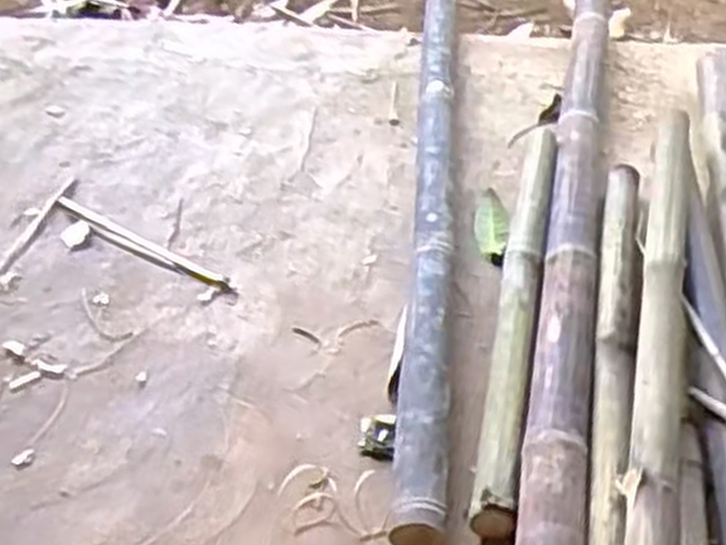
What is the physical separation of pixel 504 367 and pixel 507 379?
0.02m

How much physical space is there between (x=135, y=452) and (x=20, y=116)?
0.71 m

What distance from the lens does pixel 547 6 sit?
86.19 inches

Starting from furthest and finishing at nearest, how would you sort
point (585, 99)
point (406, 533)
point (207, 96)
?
1. point (207, 96)
2. point (585, 99)
3. point (406, 533)

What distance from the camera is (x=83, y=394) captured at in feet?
3.96

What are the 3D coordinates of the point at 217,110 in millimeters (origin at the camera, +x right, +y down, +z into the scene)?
(-235, -263, 1599)

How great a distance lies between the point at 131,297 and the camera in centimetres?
131.6

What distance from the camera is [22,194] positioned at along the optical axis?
145.2 cm

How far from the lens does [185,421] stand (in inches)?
45.80

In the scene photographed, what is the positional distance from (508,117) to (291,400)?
64.5 cm

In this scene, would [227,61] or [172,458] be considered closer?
[172,458]

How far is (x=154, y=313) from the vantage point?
1.29 meters

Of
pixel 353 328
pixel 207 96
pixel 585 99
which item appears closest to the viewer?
pixel 353 328

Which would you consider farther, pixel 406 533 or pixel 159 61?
pixel 159 61

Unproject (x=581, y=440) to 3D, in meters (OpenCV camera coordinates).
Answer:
(0.232, 0.178, 1.030)

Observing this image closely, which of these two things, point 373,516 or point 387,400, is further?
point 387,400

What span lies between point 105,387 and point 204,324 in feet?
0.47

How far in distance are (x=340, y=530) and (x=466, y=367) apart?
9.94 inches

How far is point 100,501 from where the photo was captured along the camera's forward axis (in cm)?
109.8

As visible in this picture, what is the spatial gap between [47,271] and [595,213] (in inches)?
29.45

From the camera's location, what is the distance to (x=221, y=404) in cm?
118.0

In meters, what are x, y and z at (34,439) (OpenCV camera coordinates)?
(-0.377, 0.192, 1.162)

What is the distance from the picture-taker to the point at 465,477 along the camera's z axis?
105.2cm
